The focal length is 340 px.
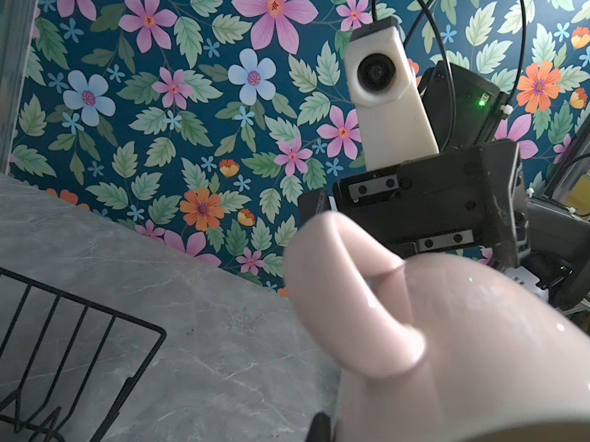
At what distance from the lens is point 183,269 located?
70.1 cm

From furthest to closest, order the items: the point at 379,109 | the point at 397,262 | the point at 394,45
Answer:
the point at 379,109 → the point at 394,45 → the point at 397,262

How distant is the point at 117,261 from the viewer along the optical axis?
0.645 meters

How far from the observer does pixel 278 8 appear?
624 millimetres

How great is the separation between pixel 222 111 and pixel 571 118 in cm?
69.5

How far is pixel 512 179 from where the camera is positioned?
16.6cm

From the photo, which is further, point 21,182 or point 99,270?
point 21,182

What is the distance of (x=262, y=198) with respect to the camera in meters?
0.721

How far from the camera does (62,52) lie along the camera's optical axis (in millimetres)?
676

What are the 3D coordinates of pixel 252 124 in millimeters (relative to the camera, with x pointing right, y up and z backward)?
(-73, 170, -681)

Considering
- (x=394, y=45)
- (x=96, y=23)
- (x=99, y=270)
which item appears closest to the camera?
(x=394, y=45)

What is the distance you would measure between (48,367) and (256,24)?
55.9 centimetres

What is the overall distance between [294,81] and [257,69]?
2.70 inches

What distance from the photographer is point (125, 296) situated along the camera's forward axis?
1.894ft

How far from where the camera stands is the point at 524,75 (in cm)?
61.0

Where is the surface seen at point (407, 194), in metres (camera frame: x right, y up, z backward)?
(0.074, 0.016, -0.215)

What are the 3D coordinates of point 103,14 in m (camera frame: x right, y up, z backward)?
(-0.311, 0.323, -0.652)

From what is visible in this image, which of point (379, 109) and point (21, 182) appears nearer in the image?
point (379, 109)

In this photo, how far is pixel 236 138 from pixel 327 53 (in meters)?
0.224

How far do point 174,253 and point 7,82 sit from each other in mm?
375

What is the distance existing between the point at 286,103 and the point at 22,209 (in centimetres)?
47.9

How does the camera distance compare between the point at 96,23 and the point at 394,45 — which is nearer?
the point at 394,45

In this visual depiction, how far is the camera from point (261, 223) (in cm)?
73.5
